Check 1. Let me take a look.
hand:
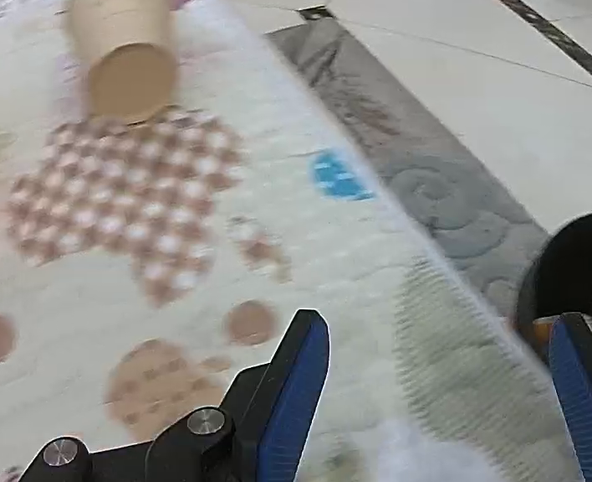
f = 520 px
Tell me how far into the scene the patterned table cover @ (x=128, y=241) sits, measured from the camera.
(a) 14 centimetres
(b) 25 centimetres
(b) 25 centimetres
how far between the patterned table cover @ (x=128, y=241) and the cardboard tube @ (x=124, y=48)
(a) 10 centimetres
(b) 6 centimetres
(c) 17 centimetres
(a) 10 centimetres
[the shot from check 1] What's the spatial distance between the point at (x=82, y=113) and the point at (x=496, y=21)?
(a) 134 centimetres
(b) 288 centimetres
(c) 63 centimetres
(a) 134 centimetres
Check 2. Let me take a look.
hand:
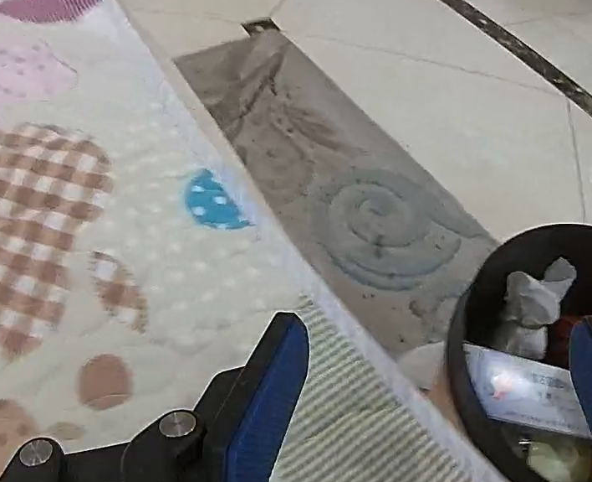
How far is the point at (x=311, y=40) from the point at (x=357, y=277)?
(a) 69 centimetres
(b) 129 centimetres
(a) 69 centimetres
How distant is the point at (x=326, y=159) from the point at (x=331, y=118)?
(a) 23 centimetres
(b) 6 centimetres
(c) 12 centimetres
(c) 12 centimetres
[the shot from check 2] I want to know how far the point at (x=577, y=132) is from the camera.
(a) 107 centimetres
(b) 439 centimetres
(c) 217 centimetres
(a) 107 centimetres
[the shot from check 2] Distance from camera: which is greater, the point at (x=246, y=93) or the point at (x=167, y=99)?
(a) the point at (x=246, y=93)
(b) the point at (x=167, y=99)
(a) the point at (x=246, y=93)
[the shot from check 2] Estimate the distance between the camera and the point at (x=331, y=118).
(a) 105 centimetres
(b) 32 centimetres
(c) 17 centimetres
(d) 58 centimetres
(a) 105 centimetres
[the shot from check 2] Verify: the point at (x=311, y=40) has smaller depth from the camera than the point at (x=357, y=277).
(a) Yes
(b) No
(b) No
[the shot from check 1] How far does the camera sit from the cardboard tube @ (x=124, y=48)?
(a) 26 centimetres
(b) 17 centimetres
(a) 26 centimetres
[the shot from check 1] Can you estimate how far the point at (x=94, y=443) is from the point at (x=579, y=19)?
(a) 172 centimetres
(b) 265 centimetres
(a) 172 centimetres
